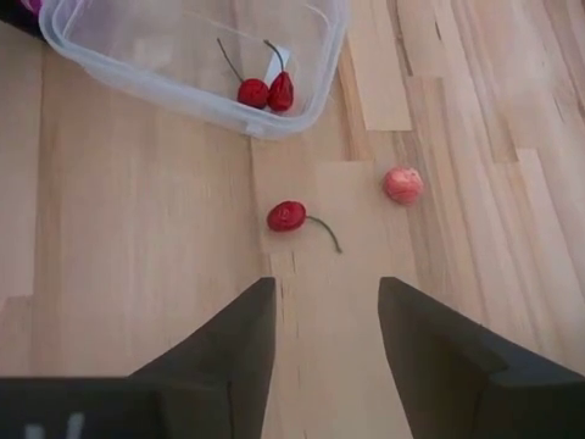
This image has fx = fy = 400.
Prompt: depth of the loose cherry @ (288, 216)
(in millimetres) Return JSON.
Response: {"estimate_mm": 260}

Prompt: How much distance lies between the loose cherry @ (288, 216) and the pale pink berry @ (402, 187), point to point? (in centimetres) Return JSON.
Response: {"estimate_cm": 9.2}

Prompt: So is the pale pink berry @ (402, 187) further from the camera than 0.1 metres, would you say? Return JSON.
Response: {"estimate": true}

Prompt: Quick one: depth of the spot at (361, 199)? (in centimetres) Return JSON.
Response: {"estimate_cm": 29.7}

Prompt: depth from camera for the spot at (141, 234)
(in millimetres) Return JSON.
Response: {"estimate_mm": 257}

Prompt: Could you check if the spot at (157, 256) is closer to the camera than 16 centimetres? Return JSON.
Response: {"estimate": false}

